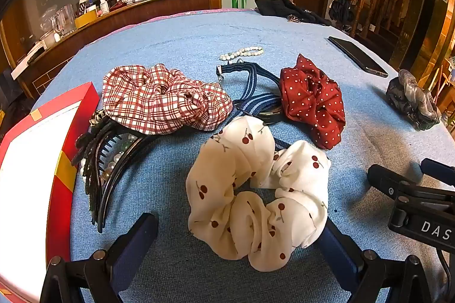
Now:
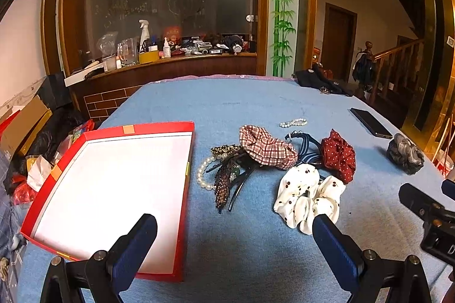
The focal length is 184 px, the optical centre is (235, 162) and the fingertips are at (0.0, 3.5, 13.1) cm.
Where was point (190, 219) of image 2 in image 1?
[73, 236]
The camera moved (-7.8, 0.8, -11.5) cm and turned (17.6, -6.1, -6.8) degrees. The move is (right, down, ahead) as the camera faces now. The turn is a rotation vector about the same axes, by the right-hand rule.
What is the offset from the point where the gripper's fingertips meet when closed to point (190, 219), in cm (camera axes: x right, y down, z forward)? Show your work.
Match in image 1: (73, 236)
Lens distortion: too large to triangulate
Estimated depth ≈ 20.3 cm
Right of the camera ≈ -5.3 cm
Down from the camera ≈ 6.6 cm
Offset = (right, down, depth) - fingertips = (-5.3, 6.6, 20.3) - (0.0, 3.5, 13.1) = (-5.3, 3.1, 7.2) cm
Between the fingers? no
